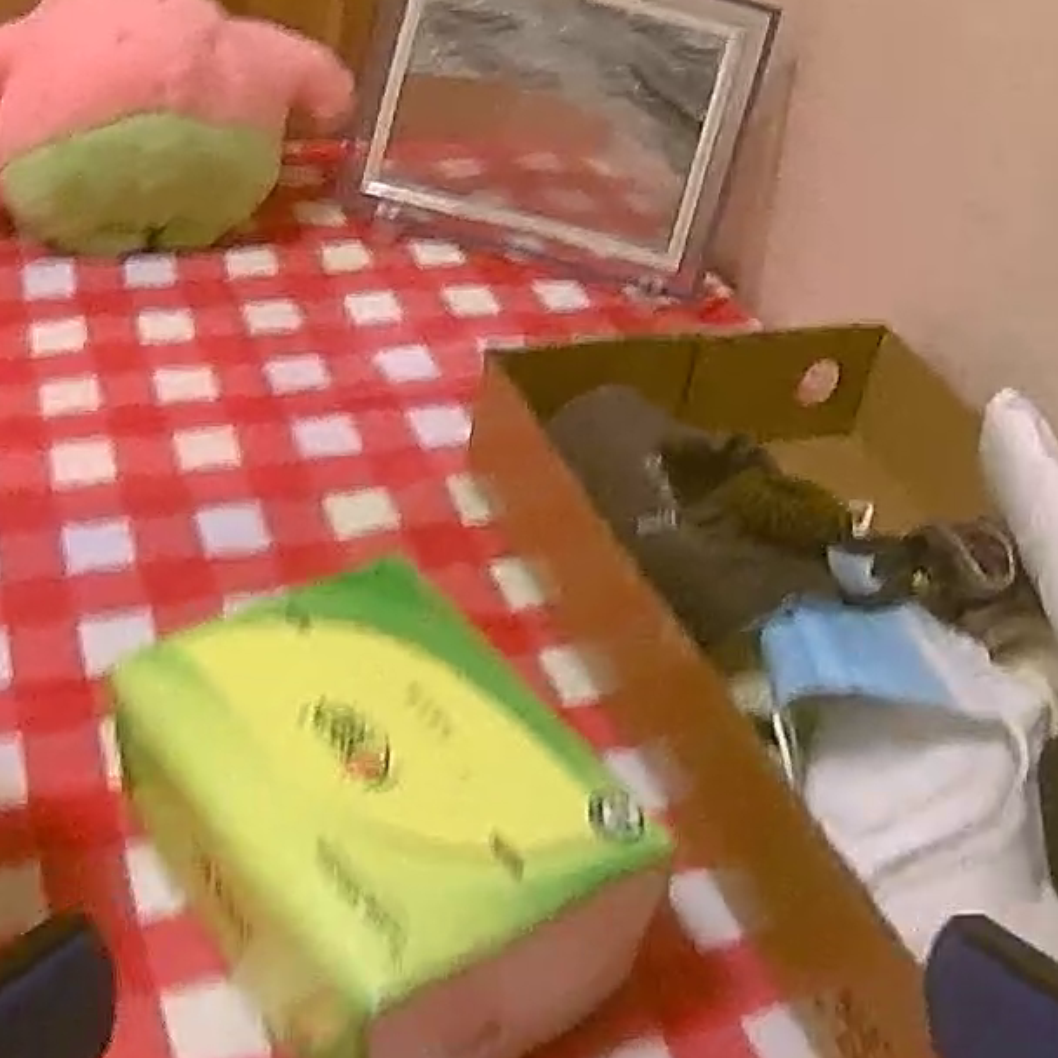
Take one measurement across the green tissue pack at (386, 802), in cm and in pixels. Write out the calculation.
Physical size ~ 14.9 cm
Opposite edges: (261, 595), (537, 1052)
Apparent size = sqrt((537 - 261)**2 + (1052 - 595)**2) = 534 px
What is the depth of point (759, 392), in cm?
59.3
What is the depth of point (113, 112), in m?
0.59
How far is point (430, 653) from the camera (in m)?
0.35
